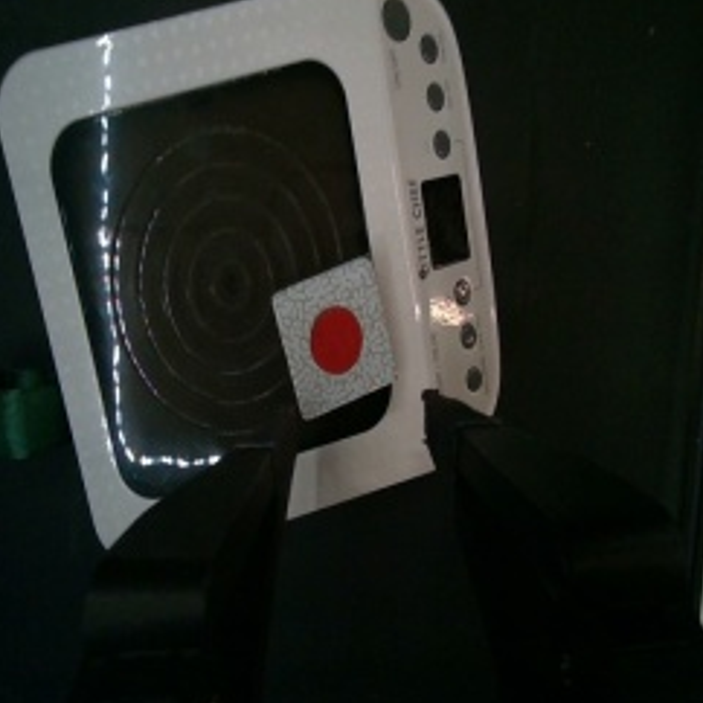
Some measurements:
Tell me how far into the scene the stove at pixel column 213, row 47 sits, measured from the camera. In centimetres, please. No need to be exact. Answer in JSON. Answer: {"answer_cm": 17}
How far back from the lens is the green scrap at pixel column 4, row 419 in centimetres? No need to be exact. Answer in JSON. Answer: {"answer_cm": 17}
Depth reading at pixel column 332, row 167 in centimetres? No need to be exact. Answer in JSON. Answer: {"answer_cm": 19}
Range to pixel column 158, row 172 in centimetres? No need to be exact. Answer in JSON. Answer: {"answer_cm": 18}
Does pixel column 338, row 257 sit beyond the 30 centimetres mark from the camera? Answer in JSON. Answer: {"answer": false}
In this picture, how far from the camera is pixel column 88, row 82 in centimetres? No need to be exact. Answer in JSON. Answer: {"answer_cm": 17}
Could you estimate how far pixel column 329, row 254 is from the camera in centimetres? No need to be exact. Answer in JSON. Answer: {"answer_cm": 19}
